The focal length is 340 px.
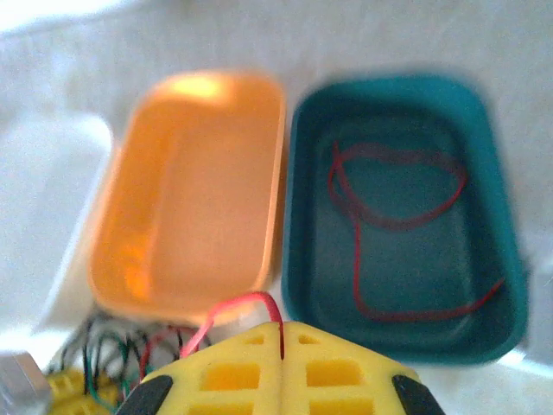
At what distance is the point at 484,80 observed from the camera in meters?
0.364

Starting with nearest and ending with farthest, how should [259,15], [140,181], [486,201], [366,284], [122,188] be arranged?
[486,201] → [366,284] → [122,188] → [140,181] → [259,15]

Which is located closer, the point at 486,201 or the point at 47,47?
the point at 486,201

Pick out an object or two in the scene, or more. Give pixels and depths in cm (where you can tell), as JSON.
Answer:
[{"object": "red cable", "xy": [271, 305]}, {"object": "teal tray", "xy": [484, 260], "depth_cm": 26.8}]

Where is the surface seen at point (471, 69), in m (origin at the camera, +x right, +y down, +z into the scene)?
(0.216, -0.157, 0.372)

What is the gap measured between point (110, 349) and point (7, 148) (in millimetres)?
263

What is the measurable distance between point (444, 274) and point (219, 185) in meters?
0.238

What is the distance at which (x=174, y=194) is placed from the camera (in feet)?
1.253

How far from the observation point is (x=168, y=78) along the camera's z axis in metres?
0.465

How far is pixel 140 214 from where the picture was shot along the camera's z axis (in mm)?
351

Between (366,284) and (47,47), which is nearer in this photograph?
(366,284)

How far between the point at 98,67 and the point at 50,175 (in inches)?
7.46

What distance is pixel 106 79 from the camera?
1.610 ft

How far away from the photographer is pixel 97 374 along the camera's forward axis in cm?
28.9

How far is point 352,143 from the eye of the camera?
35.9 centimetres

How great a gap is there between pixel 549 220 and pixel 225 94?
0.341 metres

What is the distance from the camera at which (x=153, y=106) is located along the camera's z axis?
1.211 feet

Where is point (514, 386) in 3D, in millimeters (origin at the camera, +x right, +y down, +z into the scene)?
(178, 131, 252)
